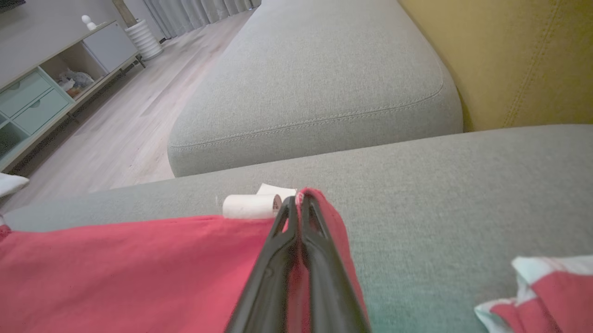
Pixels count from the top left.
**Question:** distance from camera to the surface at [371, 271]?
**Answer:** 14.9 cm

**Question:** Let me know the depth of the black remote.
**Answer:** not in the image

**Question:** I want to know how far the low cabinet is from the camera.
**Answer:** 155.0 cm

